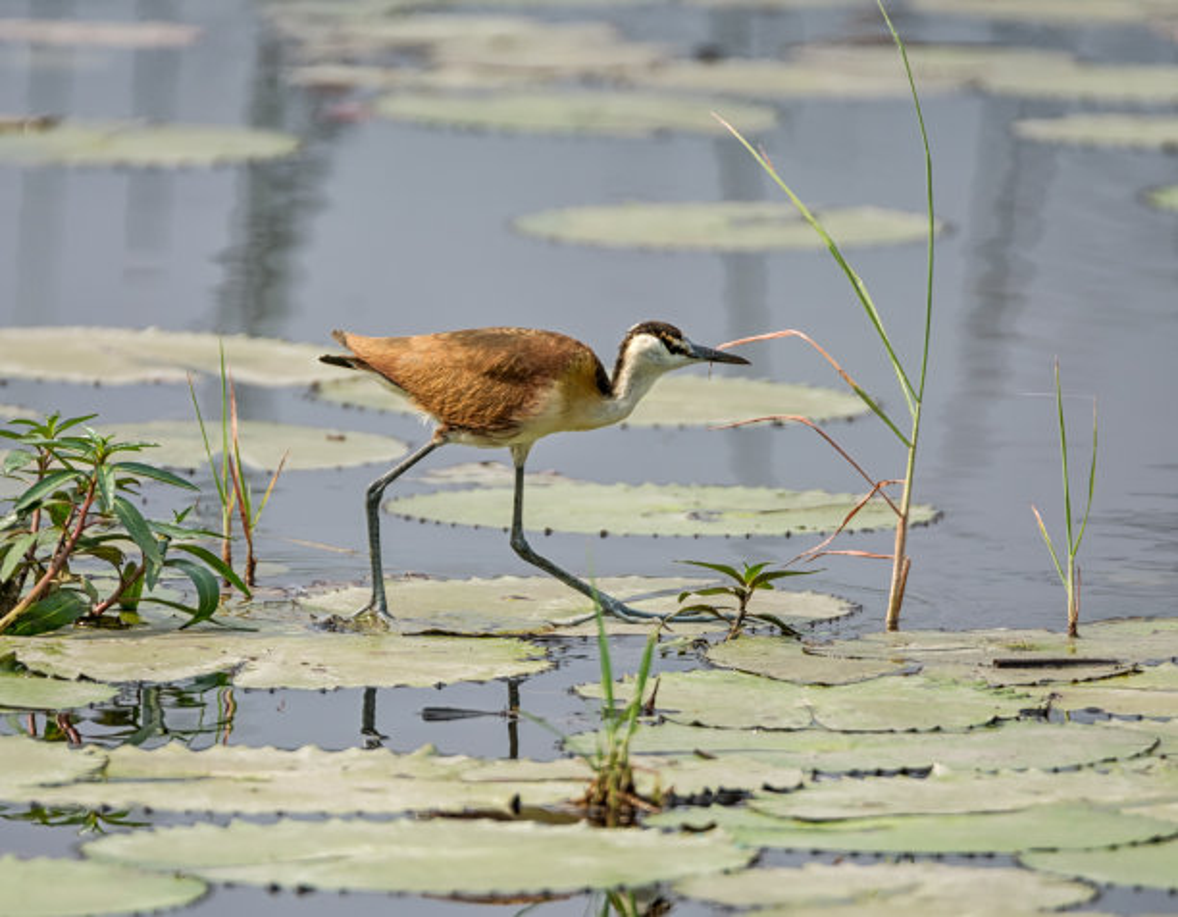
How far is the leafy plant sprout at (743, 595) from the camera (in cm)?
957.8
